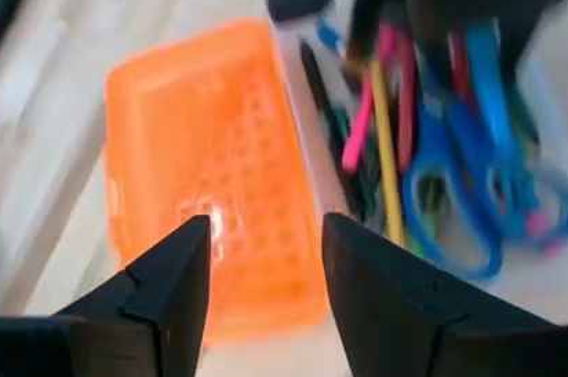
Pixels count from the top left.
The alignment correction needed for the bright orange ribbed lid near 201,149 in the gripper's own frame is 3.0 cm to the left and 5.3 cm down.
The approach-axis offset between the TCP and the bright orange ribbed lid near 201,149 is 22.4 cm.
